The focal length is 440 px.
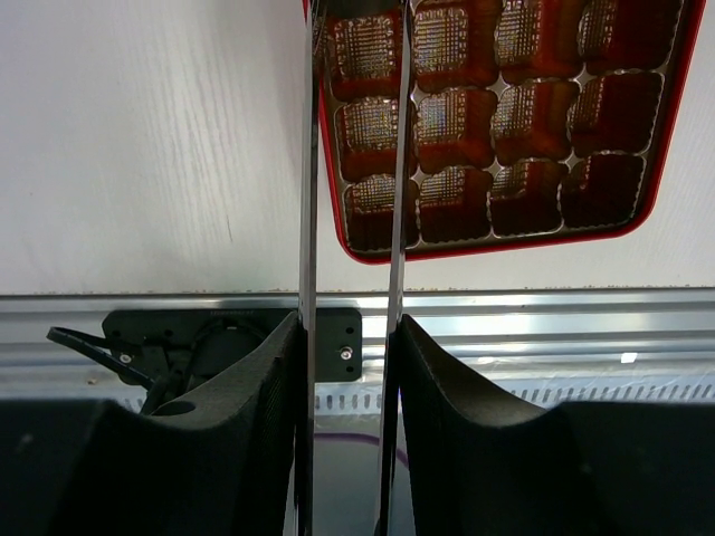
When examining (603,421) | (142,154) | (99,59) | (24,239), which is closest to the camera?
(603,421)

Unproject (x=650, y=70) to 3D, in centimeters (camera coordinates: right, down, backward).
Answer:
(15.0, -10.3, -22.3)

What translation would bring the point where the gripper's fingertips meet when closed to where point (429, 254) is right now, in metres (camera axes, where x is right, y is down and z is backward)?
(0.046, -0.028, -0.115)

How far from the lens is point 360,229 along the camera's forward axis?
0.886ft

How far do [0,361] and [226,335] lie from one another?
19.9 centimetres

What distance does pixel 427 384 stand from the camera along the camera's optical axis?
0.089 m

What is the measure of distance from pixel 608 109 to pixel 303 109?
7.17 inches

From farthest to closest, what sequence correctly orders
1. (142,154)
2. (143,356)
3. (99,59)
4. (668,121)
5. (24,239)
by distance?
1. (143,356)
2. (24,239)
3. (142,154)
4. (99,59)
5. (668,121)

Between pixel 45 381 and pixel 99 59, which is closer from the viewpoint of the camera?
pixel 99 59

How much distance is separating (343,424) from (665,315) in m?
0.293

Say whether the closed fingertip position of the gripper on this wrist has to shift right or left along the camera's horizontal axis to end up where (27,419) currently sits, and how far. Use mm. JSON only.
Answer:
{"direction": "left", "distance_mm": 22}

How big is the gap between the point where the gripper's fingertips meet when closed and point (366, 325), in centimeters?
20.7

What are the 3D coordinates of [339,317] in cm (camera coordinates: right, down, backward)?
(-1.5, 3.7, -34.6)

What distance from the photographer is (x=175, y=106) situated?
0.266 metres

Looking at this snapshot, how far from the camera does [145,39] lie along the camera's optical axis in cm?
24.7

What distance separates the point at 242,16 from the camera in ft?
0.799

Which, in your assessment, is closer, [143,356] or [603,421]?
[603,421]

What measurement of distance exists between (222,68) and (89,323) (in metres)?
0.225

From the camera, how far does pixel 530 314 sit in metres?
0.357

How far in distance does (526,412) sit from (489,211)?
0.214 m

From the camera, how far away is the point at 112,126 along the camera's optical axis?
27.1 centimetres

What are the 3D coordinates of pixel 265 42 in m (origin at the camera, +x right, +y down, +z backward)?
(-0.054, -0.131, -0.251)

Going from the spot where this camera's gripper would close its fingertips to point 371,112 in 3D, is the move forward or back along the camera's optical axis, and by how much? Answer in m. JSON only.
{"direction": "forward", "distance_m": 0.112}

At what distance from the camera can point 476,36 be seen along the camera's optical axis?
24.1 cm

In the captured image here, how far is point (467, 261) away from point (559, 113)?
4.82 inches

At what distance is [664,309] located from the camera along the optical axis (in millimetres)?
359
